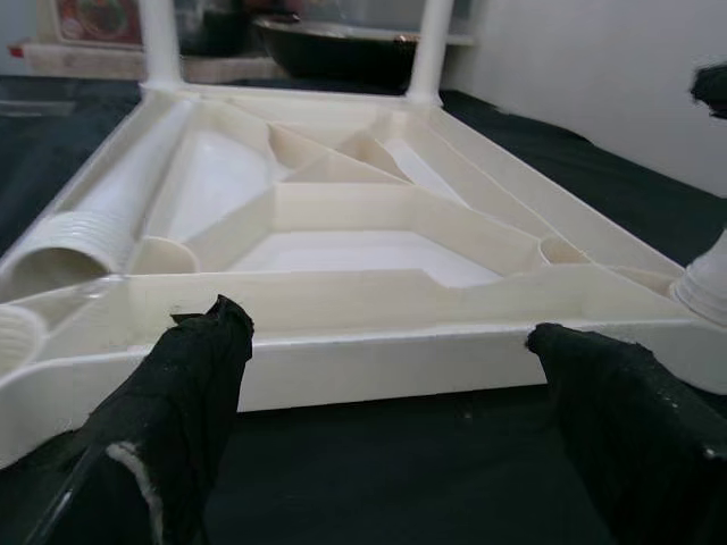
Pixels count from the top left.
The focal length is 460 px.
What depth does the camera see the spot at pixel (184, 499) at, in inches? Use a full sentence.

The spot at pixel (184, 499) appears at a camera distance of 2.6in.

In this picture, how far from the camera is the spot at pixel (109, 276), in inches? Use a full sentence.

The distance from the camera to the spot at pixel (109, 276) is 6.9in.

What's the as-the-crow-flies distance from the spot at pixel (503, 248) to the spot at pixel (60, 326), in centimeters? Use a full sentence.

A straight line from the spot at pixel (503, 248) to the spot at pixel (60, 326) would be 21.9cm long.

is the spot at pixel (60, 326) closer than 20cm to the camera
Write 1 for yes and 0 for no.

1

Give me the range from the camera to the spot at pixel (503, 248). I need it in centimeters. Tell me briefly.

The spot at pixel (503, 248) sits 27.2cm from the camera.

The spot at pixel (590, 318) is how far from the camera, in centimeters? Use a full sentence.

The distance from the camera to the spot at pixel (590, 318) is 23.4cm.

